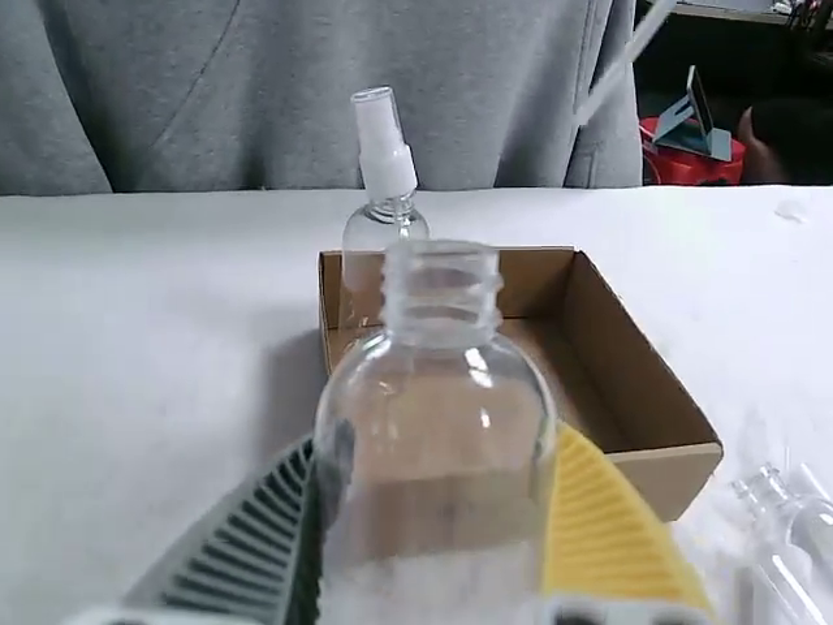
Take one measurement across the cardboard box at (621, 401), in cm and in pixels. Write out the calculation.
True size ~ 16.6 cm
Opposite edges: (508, 248), (693, 499)
Apparent size = sqrt((693 - 508)**2 + (499 - 248)**2) = 312 px
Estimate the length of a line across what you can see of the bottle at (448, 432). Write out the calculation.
True size ~ 4.2 cm
Opposite edges: (315, 432), (553, 432)
Apparent size = 553 - 315 = 238 px
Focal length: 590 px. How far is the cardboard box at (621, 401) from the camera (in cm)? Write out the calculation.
Depth = focal length * true size / apparent size = 590 * 16.6 / 312 = 31.4 cm
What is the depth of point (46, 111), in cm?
41.3
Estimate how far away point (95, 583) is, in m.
0.22
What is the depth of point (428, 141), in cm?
48.4
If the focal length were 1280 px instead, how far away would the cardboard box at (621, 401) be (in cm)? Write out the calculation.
Depth = focal length * true size / apparent size = 1280 * 16.6 / 312 = 68.1 cm
